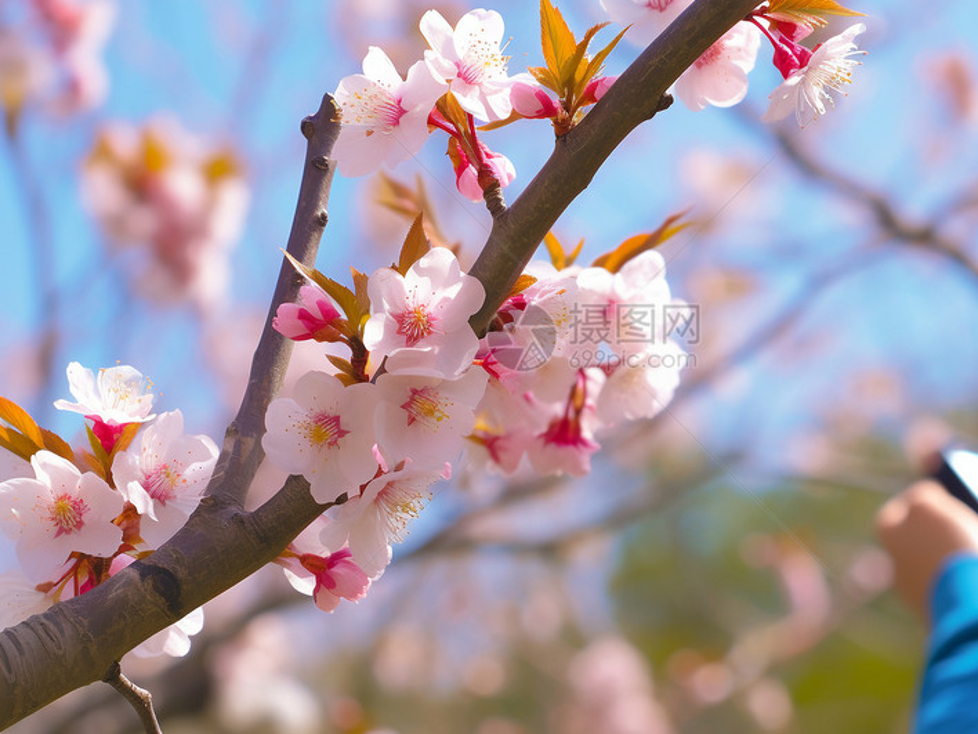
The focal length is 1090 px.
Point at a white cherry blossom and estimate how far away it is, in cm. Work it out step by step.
Location: (165, 474)
Edges: (149, 546), (178, 411)
Apparent size = √((178 - 149)² + (546 - 411)²) = 138 px
Real size ≈ 3.9 cm
Depth = focal length · real size / apparent size = 1090 · 3.9 / 138 = 30.8 cm
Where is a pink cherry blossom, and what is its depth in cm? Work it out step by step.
Location: (424, 317)
Edges: (412, 372), (438, 248)
Apparent size = √((438 - 412)² + (372 - 248)²) = 127 px
Real size ≈ 3.4 cm
Depth = focal length · real size / apparent size = 1090 · 3.4 / 127 = 29.2 cm
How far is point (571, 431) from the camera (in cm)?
38.0
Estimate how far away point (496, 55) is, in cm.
32.5
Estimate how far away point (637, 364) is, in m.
0.361
